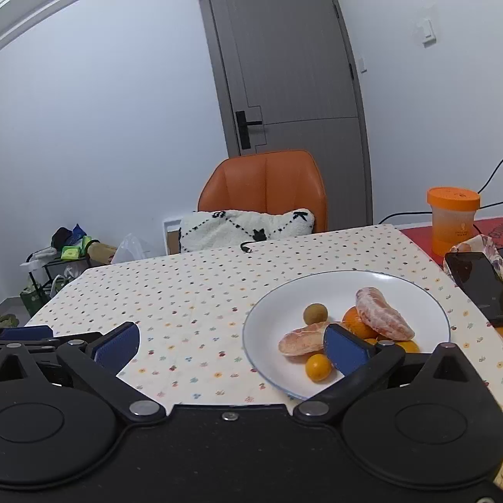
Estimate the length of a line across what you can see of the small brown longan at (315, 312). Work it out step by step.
True size: about 2.8 cm
Edge pixels: (302, 316), (327, 310)
Apparent size = sqrt((327 - 302)^2 + (316 - 310)^2) = 26 px
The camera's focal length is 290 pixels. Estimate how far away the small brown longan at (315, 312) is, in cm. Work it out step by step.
Depth = focal length * true size / apparent size = 290 * 2.8 / 26 = 31.2 cm
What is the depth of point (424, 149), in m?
0.99
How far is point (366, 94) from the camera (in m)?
1.40
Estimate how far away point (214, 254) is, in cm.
58.9
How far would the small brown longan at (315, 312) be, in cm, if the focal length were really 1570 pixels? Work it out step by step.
Depth = focal length * true size / apparent size = 1570 * 2.8 / 26 = 169.1 cm
